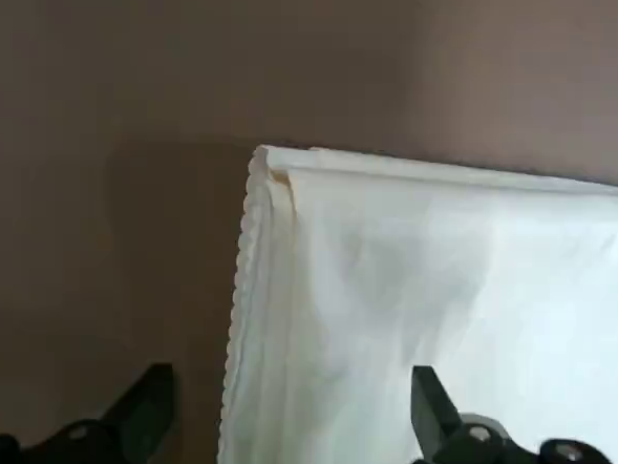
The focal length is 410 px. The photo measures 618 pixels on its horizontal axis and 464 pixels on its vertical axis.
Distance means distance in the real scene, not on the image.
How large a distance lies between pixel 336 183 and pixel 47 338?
105 millimetres

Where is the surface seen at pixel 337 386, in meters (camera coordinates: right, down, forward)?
(0.011, 0.062, 0.161)

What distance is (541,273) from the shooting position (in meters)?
0.191

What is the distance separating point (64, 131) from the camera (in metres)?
0.116

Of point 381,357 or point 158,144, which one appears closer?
point 158,144

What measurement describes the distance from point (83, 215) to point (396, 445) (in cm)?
15.5

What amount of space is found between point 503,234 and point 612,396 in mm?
145

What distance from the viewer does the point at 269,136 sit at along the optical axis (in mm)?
142

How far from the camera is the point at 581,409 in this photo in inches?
8.81

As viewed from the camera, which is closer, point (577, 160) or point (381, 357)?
point (381, 357)

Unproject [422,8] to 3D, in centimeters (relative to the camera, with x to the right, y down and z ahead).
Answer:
(4.4, -8.7, 15.8)

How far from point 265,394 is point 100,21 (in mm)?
133

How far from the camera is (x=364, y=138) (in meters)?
0.158

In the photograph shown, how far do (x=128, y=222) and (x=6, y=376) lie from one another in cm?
5.7

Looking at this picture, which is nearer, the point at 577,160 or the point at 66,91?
the point at 66,91

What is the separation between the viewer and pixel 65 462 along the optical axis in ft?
0.282

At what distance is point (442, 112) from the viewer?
0.564ft

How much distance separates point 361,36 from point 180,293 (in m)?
0.112

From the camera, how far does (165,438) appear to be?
14.6 cm

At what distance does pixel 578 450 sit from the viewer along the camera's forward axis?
86 mm

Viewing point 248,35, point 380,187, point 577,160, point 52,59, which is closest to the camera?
point 52,59

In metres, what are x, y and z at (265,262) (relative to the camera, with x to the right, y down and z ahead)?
(-0.015, 0.011, 0.145)

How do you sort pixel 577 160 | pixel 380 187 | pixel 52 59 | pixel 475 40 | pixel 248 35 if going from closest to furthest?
pixel 52 59
pixel 248 35
pixel 380 187
pixel 475 40
pixel 577 160
